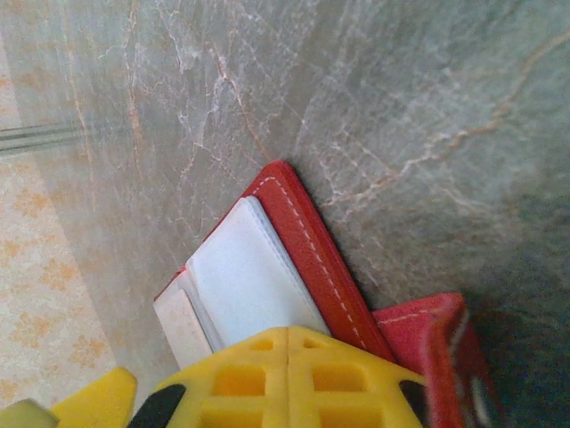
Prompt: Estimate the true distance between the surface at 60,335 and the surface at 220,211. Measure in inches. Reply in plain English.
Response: The real-world distance between the surface at 60,335 and the surface at 220,211 is approximately 24.2 inches.

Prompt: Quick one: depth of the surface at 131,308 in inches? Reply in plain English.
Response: Relative to the camera, the surface at 131,308 sits at a depth of 12.3 inches.

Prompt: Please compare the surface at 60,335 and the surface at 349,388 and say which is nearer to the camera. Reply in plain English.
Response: Of the surface at 60,335 and the surface at 349,388, the shallower in depth is the surface at 349,388.

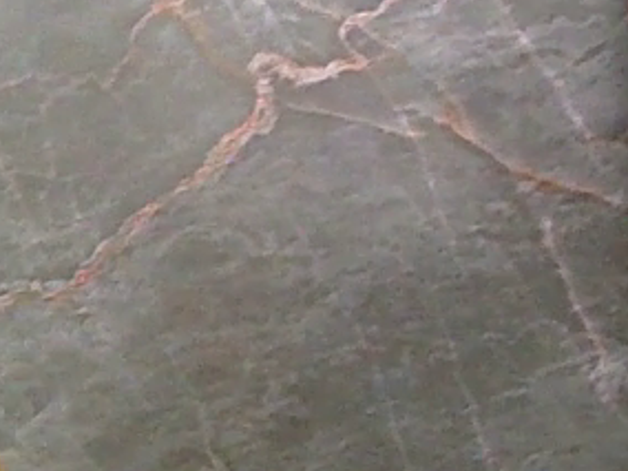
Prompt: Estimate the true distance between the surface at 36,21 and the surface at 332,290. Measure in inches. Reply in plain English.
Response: The real-world distance between the surface at 36,21 and the surface at 332,290 is approximately 2.0 inches.

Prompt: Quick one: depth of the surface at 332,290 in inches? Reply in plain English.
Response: Relative to the camera, the surface at 332,290 sits at a depth of 4.3 inches.

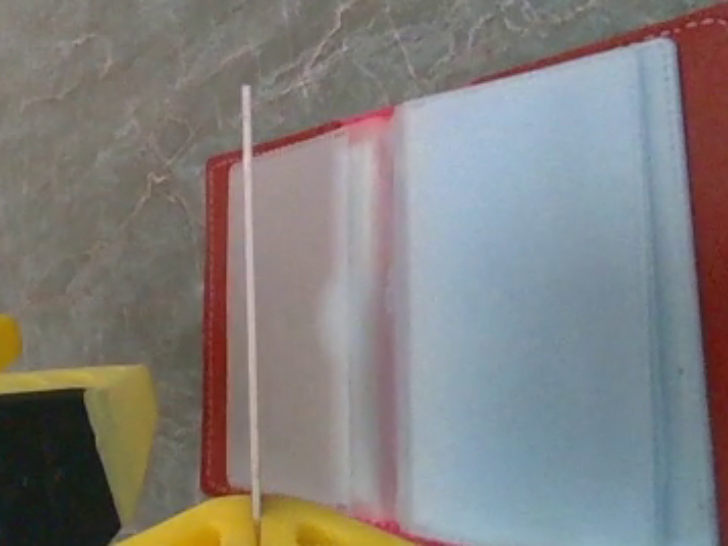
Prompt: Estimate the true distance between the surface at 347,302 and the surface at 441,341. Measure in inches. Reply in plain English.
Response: The real-world distance between the surface at 347,302 and the surface at 441,341 is approximately 1.3 inches.

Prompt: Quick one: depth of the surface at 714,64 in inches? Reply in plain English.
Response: Relative to the camera, the surface at 714,64 sits at a depth of 5.7 inches.

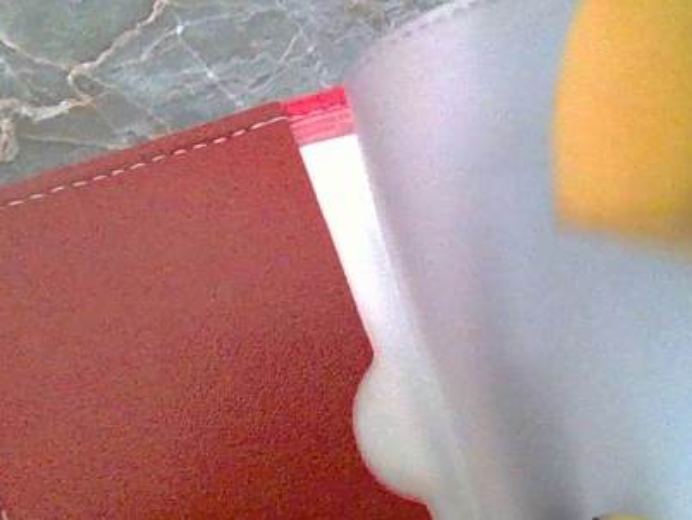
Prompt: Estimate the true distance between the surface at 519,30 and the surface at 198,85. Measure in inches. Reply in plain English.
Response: The real-world distance between the surface at 519,30 and the surface at 198,85 is approximately 2.0 inches.

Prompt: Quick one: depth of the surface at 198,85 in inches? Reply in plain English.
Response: Relative to the camera, the surface at 198,85 sits at a depth of 4.4 inches.

